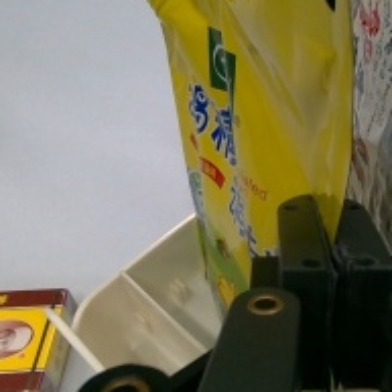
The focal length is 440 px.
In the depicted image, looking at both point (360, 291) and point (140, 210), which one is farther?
point (140, 210)

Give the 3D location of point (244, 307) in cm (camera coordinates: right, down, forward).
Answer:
(0.8, 1.7, 6.9)

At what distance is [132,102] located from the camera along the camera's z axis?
1.418ft

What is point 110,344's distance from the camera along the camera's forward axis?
0.762 feet

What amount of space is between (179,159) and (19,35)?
293 mm

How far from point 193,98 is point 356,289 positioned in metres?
0.116

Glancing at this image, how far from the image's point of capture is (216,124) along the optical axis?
16.3 cm

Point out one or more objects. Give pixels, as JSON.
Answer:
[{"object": "yellow pouch", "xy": [257, 110]}]

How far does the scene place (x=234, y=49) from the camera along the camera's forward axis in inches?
3.86

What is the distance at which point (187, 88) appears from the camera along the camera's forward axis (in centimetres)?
17.4

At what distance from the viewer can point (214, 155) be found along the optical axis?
0.170 m

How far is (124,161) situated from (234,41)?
28.5 cm

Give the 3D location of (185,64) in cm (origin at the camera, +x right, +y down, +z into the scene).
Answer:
(-0.3, -4.8, 16.3)

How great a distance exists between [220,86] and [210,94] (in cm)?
1.4

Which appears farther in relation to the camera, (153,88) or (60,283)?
(153,88)

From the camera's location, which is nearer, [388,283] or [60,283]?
[388,283]

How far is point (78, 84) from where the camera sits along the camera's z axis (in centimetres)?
46.2

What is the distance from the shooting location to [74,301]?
0.908ft
